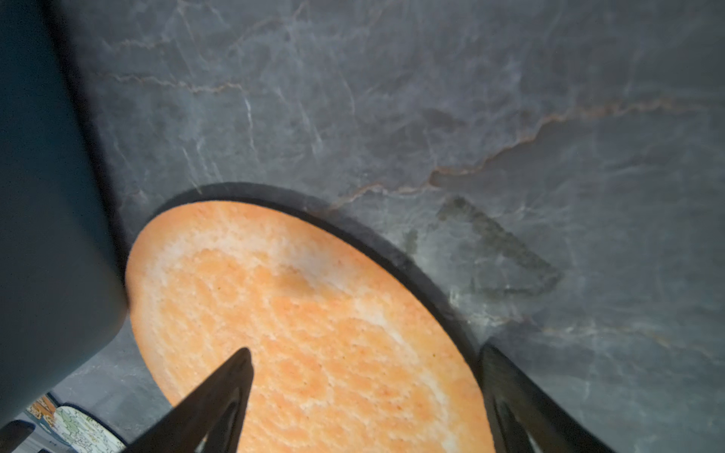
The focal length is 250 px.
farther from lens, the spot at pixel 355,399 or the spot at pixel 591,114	the spot at pixel 355,399
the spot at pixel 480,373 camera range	9.6 cm
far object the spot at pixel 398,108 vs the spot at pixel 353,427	the spot at pixel 353,427
